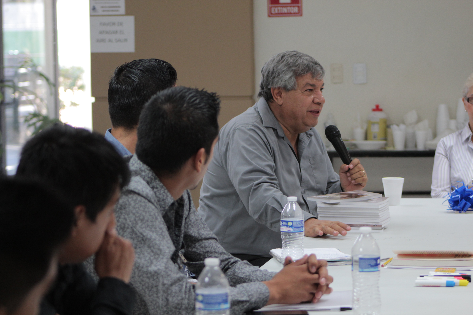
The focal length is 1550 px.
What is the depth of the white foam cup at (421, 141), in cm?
951.8
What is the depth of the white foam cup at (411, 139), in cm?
957.2
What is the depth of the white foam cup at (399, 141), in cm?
950.9
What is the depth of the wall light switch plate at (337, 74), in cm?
964.7
